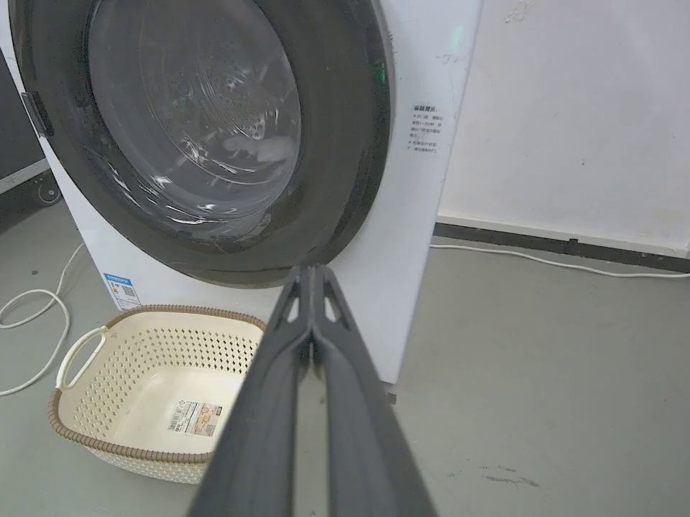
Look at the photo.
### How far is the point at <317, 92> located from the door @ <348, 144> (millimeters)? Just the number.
57

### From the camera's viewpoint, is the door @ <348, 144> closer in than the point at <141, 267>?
Yes

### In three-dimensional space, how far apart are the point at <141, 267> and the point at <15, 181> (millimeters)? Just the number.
796

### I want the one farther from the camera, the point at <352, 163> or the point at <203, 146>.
point at <203, 146>

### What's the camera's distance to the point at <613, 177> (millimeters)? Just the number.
872

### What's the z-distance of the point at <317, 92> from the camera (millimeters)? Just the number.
333

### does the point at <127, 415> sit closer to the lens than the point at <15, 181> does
Yes

